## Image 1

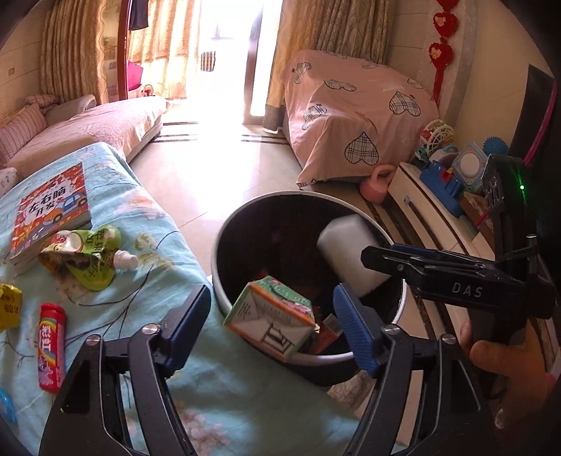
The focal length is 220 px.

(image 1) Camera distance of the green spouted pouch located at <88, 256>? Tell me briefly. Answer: Roughly 168 mm from the viewpoint.
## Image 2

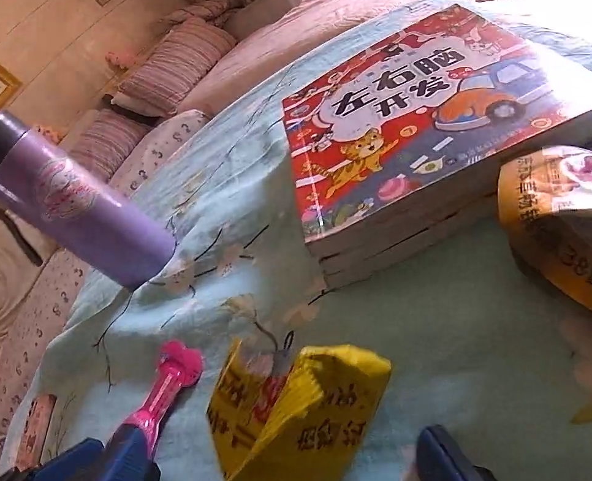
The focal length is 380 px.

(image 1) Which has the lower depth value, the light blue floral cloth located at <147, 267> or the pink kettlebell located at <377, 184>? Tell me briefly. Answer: the light blue floral cloth
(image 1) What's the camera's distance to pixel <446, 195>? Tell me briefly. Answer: It's 717 mm away.
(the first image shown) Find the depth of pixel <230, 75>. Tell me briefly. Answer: About 2583 mm.
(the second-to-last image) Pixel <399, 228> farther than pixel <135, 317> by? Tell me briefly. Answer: Estimated 913 mm.
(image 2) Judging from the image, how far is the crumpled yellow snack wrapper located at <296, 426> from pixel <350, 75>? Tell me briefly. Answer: The distance is about 224 mm.
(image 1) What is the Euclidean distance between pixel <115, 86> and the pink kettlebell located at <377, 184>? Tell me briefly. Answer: Estimated: 2594 mm.
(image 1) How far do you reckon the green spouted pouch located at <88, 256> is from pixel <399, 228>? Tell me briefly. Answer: My estimate is 1293 mm.
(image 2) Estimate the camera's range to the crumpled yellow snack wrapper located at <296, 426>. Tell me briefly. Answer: Looks like 90 mm.
